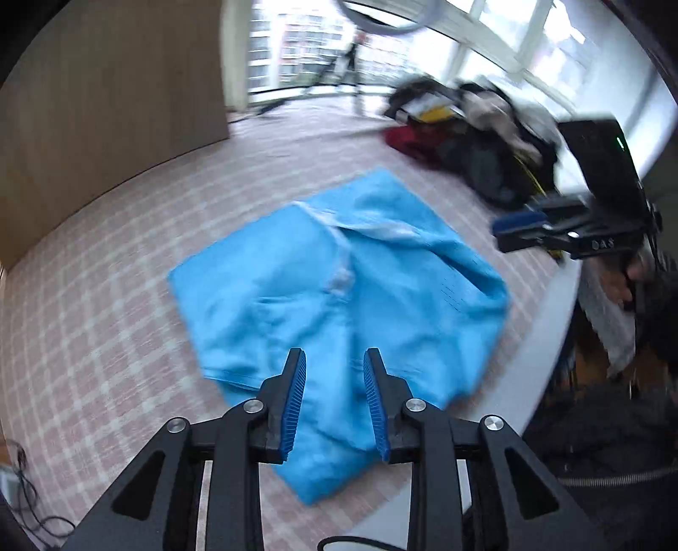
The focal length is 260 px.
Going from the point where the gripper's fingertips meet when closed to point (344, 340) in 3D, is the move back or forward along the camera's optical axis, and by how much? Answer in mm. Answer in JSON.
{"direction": "forward", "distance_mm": 53}

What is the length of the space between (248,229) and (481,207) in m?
0.383

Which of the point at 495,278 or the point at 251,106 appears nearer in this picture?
the point at 495,278

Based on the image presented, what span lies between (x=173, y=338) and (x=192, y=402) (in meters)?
0.061

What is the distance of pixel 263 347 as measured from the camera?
0.181 meters

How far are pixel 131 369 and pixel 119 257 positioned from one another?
142 mm

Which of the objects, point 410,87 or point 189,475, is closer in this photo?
point 189,475

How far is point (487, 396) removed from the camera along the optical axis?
0.225 meters

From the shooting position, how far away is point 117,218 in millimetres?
258

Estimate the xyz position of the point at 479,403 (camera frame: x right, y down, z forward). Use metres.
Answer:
(0.148, 0.121, 0.220)

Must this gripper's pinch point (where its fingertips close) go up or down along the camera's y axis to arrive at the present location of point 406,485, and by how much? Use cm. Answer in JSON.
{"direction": "down", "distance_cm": 14.0}

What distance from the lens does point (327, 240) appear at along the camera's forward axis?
0.743ft

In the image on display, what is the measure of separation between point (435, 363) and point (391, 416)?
144 millimetres

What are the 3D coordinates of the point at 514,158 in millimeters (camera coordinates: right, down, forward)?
(326, -233, 352)

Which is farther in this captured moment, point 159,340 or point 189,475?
point 159,340

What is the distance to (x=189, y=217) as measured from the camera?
27.3 cm

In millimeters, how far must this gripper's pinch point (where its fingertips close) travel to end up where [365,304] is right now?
87

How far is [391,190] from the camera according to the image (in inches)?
11.57

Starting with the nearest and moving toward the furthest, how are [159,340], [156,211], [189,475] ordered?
[189,475] < [159,340] < [156,211]

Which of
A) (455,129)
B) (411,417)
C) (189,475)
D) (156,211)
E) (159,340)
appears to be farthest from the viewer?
(455,129)

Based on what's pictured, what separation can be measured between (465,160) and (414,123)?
0.114 meters

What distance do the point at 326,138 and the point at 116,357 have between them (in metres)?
0.443

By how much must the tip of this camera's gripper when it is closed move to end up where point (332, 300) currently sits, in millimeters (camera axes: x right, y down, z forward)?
(-2, -24, 70)

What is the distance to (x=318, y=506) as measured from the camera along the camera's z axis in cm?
15.5

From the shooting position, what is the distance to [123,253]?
0.770 ft

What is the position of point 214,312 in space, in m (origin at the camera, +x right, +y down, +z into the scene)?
(-0.092, 0.020, 0.183)

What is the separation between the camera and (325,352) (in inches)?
7.07
